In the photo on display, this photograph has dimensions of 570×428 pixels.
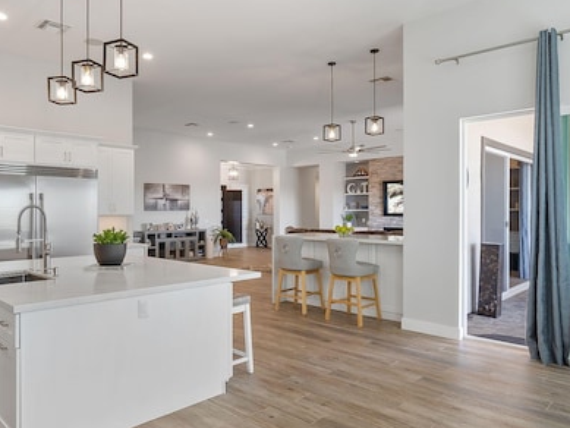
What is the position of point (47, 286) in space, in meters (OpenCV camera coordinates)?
(-1.38, 0.42, 2.59)

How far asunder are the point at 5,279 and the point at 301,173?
12.7 m

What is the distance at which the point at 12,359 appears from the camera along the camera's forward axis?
7.30 ft

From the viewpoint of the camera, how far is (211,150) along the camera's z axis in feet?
39.1

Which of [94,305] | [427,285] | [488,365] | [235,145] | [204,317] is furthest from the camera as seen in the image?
[235,145]

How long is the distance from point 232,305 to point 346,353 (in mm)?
1386

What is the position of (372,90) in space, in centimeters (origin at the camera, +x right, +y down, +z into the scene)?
(138, -199, 757)

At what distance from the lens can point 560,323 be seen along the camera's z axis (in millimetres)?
4009

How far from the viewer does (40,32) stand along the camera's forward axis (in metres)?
4.69

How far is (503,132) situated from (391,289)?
285 centimetres

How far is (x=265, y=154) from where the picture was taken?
13.5m

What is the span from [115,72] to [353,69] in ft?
14.0

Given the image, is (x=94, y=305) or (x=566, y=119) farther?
(x=566, y=119)

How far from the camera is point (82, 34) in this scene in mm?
4808

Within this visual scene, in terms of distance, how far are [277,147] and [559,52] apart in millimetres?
9955

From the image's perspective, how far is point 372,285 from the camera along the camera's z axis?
18.6 feet

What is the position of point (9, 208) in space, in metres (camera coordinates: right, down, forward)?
(-2.99, -0.06, 4.78)

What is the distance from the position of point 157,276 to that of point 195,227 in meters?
8.41

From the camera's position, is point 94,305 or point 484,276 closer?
point 94,305

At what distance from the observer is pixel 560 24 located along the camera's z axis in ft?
13.1

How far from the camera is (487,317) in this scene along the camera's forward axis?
5.81 metres

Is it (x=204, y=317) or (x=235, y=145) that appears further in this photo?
(x=235, y=145)

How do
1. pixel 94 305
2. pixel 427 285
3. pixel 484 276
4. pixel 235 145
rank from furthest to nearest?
1. pixel 235 145
2. pixel 484 276
3. pixel 427 285
4. pixel 94 305
